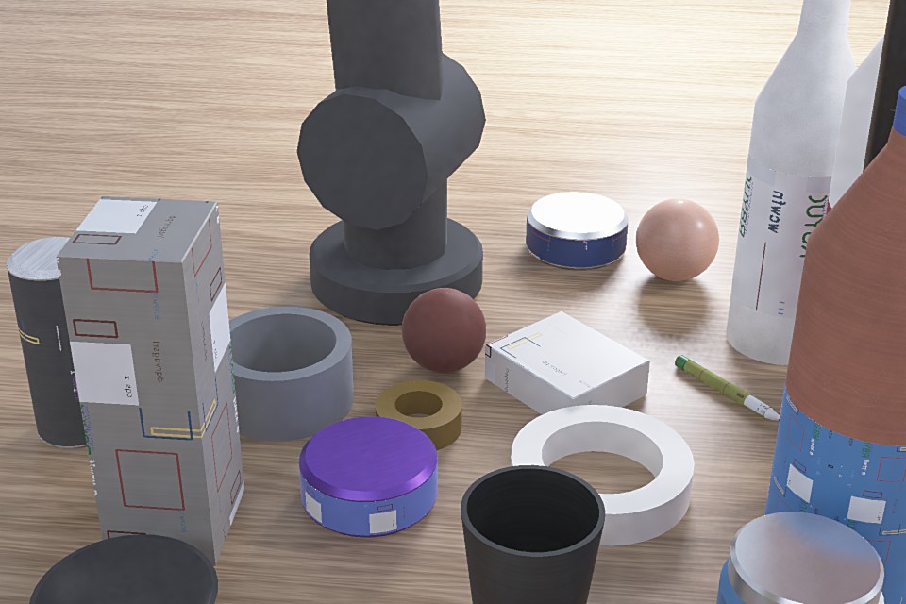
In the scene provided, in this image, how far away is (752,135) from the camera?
91.5 cm

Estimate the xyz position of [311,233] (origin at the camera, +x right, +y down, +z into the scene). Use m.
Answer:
(-0.122, -0.059, 1.145)

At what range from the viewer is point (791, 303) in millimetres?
939

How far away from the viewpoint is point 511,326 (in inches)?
39.80

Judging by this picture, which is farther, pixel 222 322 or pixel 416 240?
pixel 416 240

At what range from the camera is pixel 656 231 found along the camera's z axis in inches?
40.90

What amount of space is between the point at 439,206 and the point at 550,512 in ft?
1.213

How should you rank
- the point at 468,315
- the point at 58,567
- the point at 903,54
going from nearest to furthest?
the point at 903,54 < the point at 58,567 < the point at 468,315

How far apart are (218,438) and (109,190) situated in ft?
1.724

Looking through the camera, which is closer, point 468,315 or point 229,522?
point 229,522

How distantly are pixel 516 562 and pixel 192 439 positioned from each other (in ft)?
0.670

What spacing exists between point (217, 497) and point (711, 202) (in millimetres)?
608

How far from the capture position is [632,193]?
1.218 metres

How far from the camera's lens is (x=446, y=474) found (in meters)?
0.849

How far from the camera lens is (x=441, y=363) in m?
0.926

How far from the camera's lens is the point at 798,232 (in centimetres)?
91.1

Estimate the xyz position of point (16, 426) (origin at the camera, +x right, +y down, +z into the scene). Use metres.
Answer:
(-0.295, 0.084, 0.894)
